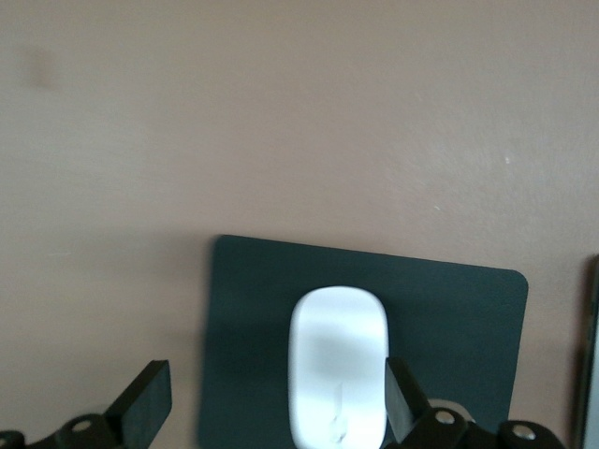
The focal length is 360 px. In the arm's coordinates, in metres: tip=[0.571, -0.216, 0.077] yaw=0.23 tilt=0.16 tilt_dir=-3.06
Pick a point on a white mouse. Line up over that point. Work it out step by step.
White mouse: pixel (339, 366)
Where the gripper would land: (304, 316)
Error right in the picture ≈ 0.022 m
Error up in the picture ≈ -0.032 m
Picture right, in the arm's axes = (cos(yaw), sin(yaw)) = (cos(0.23), sin(0.23)) = (0.974, 0.228)
Picture up, in the arm's axes = (-sin(yaw), cos(yaw)) = (-0.228, 0.974)
Move = error right × picture right + error up × picture up = 0.022 × (0.974, 0.228) + (-0.032) × (-0.228, 0.974) = (0.029, -0.026) m
Target = tip + move = (0.571, -0.216) + (0.029, -0.026) = (0.600, -0.242) m
Distance to move = √(0.029² + (-0.026)²) = 0.039 m
Lined up before the move (within 0.02 m)? 0.039 ≥ 0.02, so no
